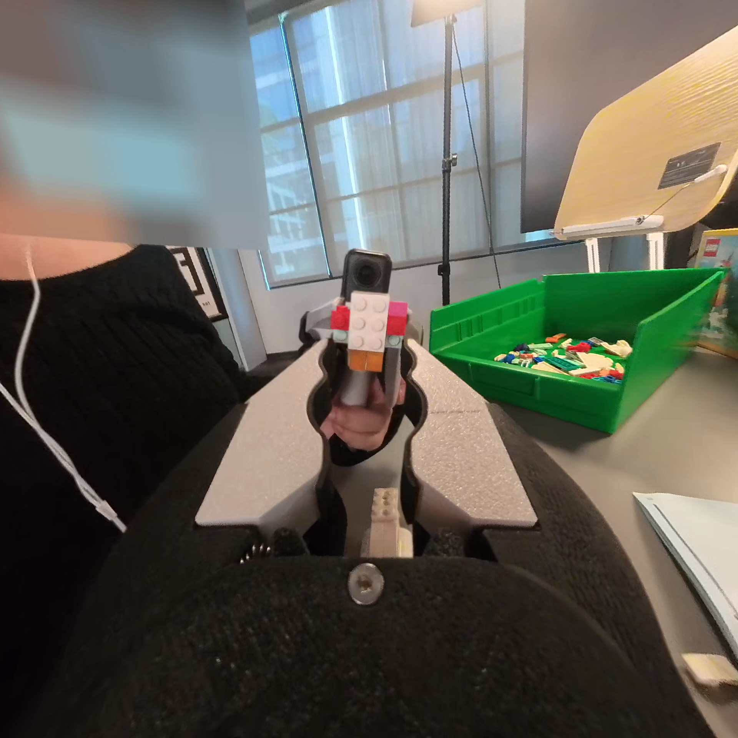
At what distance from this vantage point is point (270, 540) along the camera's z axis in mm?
65

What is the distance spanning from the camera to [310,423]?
0.287 ft

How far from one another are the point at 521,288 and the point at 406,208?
268.8 cm

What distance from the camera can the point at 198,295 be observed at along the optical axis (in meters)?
1.01

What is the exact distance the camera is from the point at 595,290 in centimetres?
47.1

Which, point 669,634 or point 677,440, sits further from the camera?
point 677,440

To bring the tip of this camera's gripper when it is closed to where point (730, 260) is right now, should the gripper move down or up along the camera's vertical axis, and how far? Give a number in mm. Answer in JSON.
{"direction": "up", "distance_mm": 113}

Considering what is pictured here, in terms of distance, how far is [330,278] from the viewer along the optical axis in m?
3.14

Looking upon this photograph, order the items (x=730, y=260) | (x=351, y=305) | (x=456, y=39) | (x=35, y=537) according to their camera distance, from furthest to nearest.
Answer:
1. (x=456, y=39)
2. (x=730, y=260)
3. (x=35, y=537)
4. (x=351, y=305)

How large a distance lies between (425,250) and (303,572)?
310.5 centimetres

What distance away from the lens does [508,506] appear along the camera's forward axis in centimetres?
6.6

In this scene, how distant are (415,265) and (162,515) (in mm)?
3074

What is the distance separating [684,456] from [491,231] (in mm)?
2886

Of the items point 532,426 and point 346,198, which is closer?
point 532,426

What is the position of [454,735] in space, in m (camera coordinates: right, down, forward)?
(0.010, 0.043, 0.037)

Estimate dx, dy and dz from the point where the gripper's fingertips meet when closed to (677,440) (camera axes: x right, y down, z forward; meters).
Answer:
(0.251, 0.072, 0.099)

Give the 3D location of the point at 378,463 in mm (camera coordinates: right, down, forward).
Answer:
(9, 86, 284)

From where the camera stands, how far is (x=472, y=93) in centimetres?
244.2

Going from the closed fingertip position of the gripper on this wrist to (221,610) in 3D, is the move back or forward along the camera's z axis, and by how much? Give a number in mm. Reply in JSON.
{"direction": "back", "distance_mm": 106}

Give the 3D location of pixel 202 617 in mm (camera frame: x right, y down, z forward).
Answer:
(-25, 37, 47)

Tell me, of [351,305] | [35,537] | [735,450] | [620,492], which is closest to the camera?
[351,305]

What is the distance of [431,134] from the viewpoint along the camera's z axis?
259.0 cm

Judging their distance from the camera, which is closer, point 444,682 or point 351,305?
point 444,682

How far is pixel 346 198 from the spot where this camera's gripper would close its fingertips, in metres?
3.19

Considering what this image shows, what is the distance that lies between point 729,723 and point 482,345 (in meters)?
0.38

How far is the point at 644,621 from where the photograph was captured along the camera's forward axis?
0.161ft

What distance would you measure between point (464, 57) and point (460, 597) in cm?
344.5
